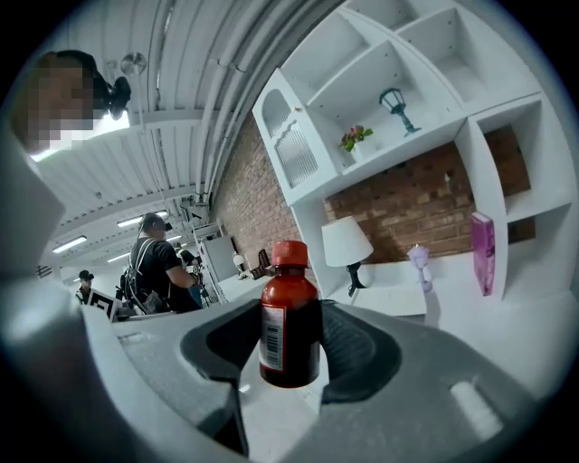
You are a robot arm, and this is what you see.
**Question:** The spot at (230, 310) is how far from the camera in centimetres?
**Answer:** About 7.7 centimetres.

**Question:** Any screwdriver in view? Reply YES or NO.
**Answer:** NO.

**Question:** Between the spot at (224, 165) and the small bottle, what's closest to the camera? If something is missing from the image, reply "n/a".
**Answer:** The small bottle.

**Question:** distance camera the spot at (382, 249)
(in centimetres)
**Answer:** About 65.8 centimetres.

